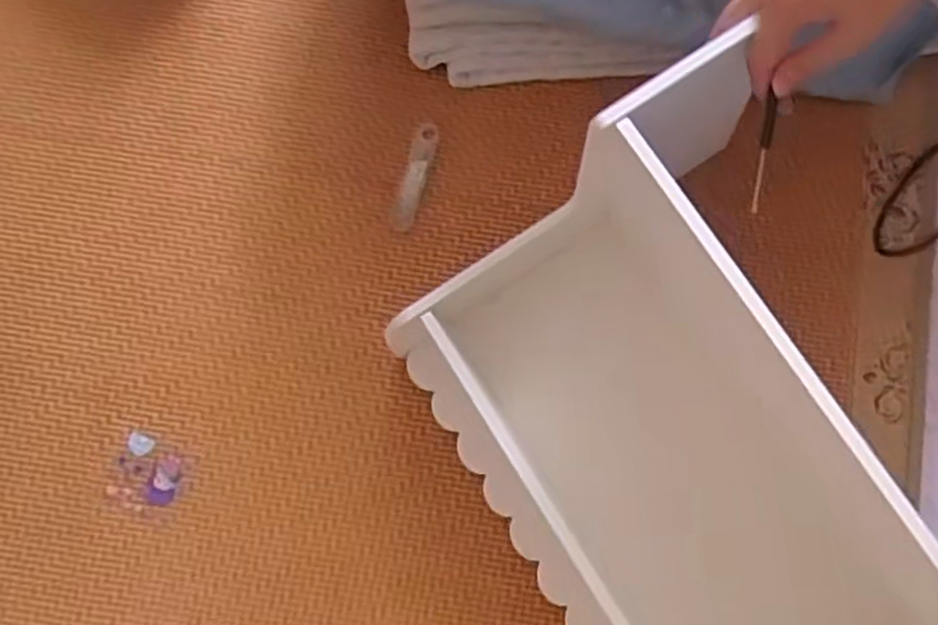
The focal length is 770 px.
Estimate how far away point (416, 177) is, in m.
0.60
